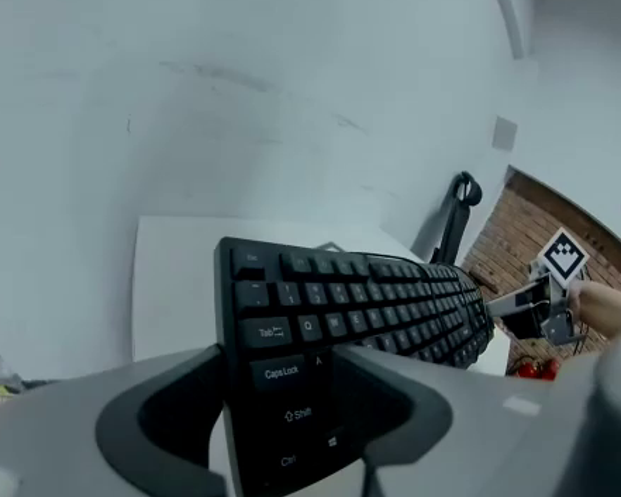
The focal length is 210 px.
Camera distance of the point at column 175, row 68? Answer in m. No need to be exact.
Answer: 0.24 m
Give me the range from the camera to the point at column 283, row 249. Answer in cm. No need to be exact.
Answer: 12 cm
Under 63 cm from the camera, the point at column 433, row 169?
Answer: Nope
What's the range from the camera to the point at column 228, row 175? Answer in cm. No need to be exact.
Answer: 41 cm
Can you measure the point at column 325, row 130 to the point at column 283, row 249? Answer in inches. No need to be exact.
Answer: 18 in
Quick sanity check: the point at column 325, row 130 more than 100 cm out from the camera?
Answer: Nope
